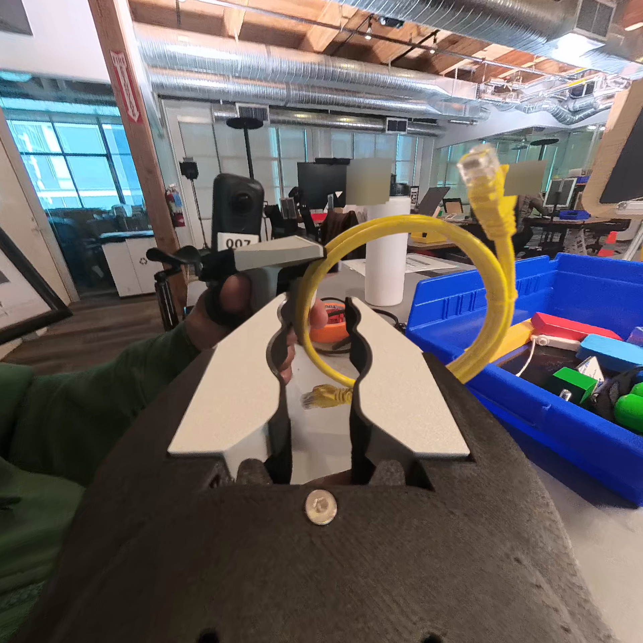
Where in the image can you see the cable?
(417,222)

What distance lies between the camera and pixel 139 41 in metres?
3.219

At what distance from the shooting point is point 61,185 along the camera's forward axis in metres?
3.778

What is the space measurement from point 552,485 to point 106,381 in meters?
0.380

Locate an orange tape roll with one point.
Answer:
(331, 327)

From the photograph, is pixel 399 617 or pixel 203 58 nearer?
pixel 399 617

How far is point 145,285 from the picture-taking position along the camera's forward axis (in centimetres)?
356.0

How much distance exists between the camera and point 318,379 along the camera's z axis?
306mm

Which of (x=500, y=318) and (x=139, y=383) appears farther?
(x=139, y=383)

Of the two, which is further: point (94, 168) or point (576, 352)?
point (94, 168)

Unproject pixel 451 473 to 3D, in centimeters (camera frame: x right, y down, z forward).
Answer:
(2.9, 3.4, 6.0)

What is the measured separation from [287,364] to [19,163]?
448.6 cm

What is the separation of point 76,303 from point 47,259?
576 mm

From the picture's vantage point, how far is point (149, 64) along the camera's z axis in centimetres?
351.1

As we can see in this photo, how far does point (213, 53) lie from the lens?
350.1cm

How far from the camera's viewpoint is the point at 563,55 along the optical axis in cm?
325.3

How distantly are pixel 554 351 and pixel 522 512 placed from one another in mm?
372

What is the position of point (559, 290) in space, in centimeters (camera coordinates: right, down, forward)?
(35.1, -4.6, 39.7)

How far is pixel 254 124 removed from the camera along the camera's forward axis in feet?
10.022

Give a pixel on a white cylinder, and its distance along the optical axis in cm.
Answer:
[386, 257], 46.7 cm
